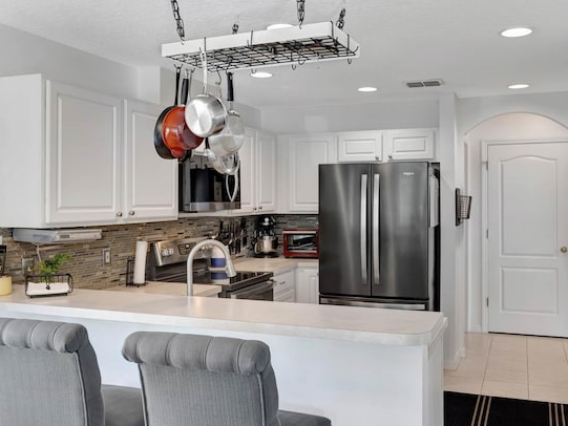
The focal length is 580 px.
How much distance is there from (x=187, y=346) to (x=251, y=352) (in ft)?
0.65

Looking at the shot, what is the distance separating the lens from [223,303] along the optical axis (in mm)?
2567

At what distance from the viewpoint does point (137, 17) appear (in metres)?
2.91

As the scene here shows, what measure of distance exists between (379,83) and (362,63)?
731 millimetres

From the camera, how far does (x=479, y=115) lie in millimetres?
5205

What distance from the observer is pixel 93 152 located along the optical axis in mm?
3240

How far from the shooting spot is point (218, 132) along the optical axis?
2281 millimetres

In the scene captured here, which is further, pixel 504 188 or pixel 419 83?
pixel 504 188

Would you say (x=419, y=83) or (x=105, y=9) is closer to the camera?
(x=105, y=9)

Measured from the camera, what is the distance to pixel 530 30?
10.1 ft

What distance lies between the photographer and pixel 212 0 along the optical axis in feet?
8.71

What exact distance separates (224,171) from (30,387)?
3.67 ft

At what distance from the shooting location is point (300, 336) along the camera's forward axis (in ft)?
6.90

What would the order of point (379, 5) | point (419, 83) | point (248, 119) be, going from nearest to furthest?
point (379, 5), point (419, 83), point (248, 119)

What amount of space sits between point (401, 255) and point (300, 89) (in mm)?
1599

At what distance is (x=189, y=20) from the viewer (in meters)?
2.94

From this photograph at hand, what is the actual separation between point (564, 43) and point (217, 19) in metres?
2.02

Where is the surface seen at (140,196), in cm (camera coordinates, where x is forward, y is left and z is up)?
(361, 89, 10)

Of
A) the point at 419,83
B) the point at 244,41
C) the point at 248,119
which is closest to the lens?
the point at 244,41

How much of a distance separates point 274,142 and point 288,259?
114 centimetres

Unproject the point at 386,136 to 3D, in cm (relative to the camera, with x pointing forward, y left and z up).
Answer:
(524, -93, 69)

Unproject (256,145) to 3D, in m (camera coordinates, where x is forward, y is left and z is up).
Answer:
(5.26, 0.25, 0.61)
